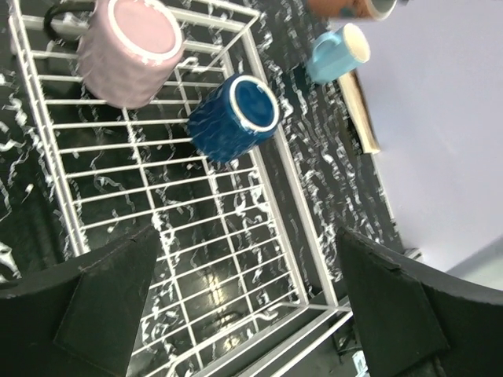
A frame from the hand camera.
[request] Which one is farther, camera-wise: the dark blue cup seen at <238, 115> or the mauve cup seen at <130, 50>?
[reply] the dark blue cup
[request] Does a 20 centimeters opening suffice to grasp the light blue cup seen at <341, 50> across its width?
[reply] yes
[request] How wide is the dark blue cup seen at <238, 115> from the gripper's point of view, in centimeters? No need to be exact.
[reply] 8 centimeters
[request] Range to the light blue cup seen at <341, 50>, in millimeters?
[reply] 584 millimeters
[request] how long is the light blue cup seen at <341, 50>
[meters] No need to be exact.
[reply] 0.13 meters
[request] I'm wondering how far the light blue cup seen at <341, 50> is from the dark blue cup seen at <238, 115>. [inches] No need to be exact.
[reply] 14 inches
